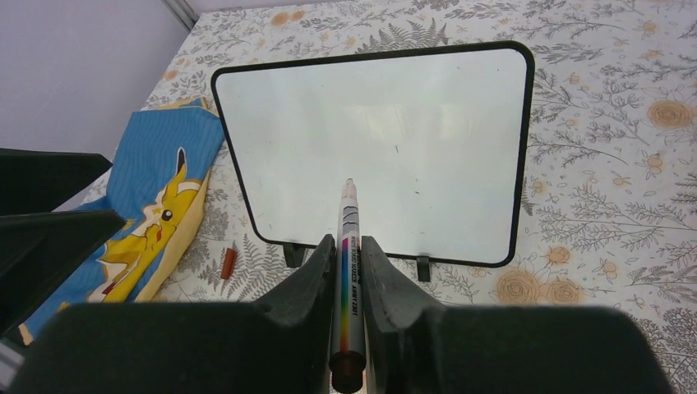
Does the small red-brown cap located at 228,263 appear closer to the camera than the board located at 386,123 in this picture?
No.
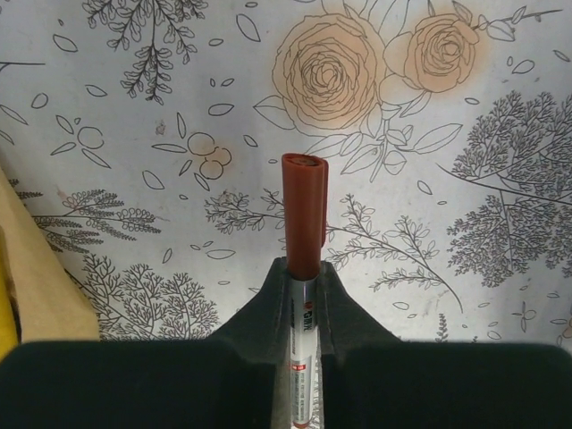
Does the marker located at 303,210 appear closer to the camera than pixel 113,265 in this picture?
Yes.
